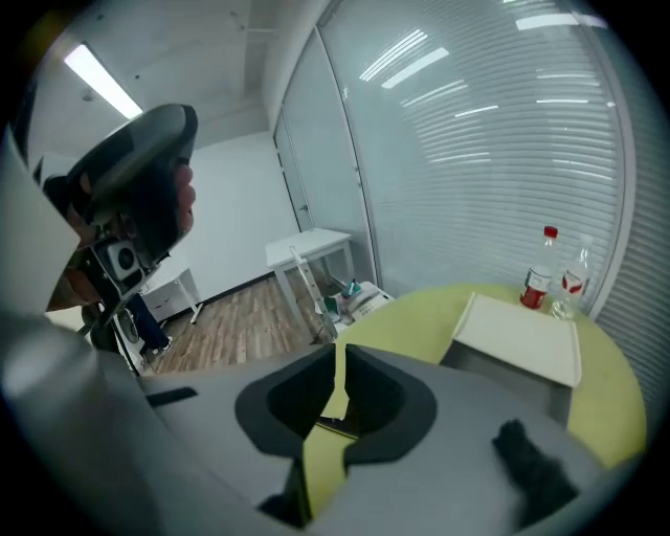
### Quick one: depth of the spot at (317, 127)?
It's 1033 millimetres away.

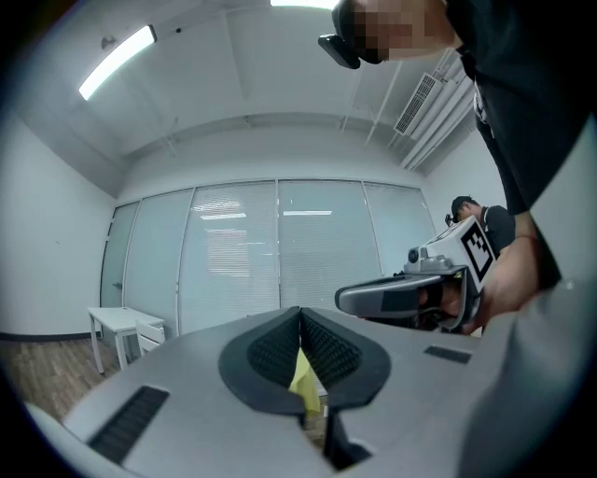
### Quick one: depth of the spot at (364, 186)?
It's 1729 millimetres away.

